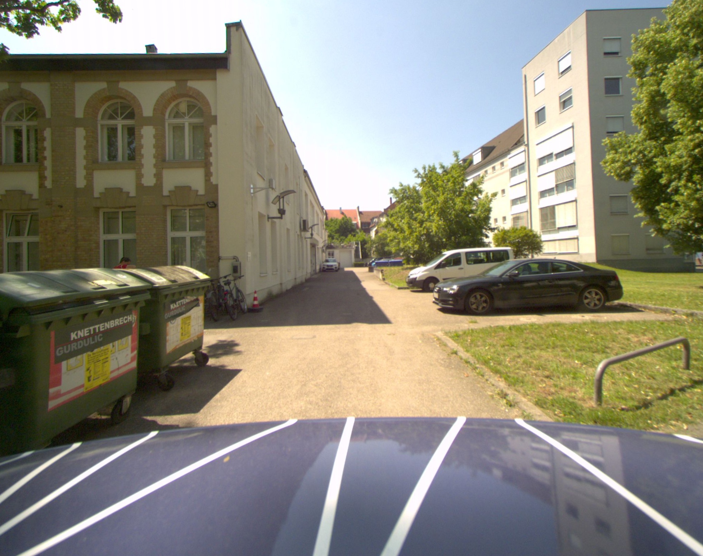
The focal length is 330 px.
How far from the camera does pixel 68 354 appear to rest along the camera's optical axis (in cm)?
254

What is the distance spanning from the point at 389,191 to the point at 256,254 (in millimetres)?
15891

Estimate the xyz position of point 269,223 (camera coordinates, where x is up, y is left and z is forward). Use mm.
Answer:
(2254, 3337, 13221)

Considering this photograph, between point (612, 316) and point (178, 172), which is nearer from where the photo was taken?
point (612, 316)

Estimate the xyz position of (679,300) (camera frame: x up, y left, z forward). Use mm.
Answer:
(-652, -9968, 10062)

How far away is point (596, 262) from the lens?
25076mm

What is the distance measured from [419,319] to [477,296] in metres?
1.53

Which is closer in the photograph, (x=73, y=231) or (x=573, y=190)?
(x=73, y=231)

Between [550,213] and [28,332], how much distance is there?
113 feet

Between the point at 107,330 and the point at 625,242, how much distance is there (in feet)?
106

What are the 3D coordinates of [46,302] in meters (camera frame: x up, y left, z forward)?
(-0.19, 2.40, 2.59)

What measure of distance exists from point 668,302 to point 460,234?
43.9 feet

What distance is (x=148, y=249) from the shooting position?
9.90 meters

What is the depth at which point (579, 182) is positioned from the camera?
25901 millimetres

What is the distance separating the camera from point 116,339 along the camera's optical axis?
306cm

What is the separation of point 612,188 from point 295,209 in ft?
78.9

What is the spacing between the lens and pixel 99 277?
33.4 ft

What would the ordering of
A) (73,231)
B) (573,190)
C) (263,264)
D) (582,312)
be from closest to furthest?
(582,312) → (73,231) → (263,264) → (573,190)

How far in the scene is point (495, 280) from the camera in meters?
8.27

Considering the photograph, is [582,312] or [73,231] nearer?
[582,312]

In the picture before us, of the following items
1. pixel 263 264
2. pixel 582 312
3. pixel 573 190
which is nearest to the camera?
pixel 582 312

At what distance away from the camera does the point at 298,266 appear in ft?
66.3

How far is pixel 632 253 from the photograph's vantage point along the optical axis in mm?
25038
